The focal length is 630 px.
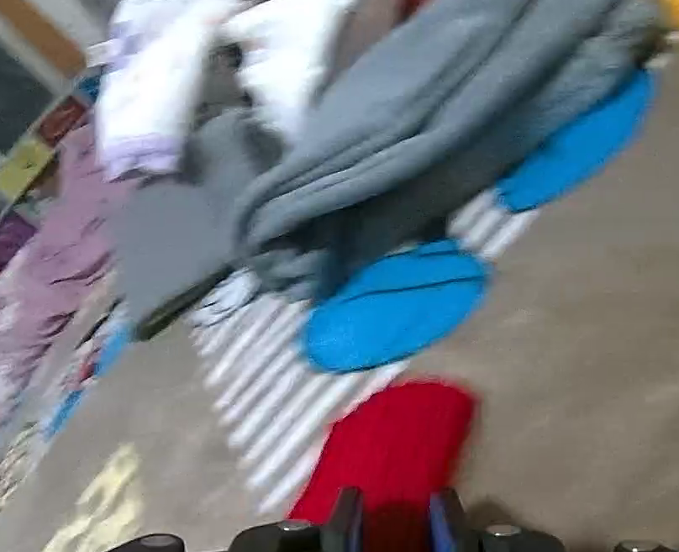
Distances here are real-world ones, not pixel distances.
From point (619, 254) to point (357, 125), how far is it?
14.0 centimetres

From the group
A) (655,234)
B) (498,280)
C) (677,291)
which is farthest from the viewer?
(498,280)

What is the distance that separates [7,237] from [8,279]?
0.487 feet

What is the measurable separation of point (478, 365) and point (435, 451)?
4.1 centimetres

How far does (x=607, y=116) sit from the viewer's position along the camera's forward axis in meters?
0.235

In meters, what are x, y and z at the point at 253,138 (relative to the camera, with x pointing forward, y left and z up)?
(0.469, 0.066, 0.106)

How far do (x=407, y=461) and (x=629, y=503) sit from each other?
5.9 centimetres

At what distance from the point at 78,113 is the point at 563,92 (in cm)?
162.5

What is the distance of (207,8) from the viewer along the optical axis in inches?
19.48

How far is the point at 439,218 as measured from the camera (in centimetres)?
28.4

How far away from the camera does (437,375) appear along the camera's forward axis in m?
0.202

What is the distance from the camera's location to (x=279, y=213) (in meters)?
0.287

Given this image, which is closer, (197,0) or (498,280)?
(498,280)

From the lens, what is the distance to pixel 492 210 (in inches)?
9.90

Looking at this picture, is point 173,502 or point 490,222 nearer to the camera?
point 490,222

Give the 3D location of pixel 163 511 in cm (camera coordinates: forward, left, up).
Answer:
(29.1, 9.1, -11.6)

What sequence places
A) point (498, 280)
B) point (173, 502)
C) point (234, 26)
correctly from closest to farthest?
point (498, 280) → point (173, 502) → point (234, 26)

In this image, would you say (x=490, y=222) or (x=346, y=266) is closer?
(x=490, y=222)

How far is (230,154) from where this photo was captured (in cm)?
46.8

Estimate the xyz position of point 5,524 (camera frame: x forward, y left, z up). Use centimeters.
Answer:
(56.8, 36.8, -25.3)

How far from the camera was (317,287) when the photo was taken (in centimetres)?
31.1

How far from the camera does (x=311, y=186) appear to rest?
0.279 meters

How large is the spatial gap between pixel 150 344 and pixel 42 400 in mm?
473
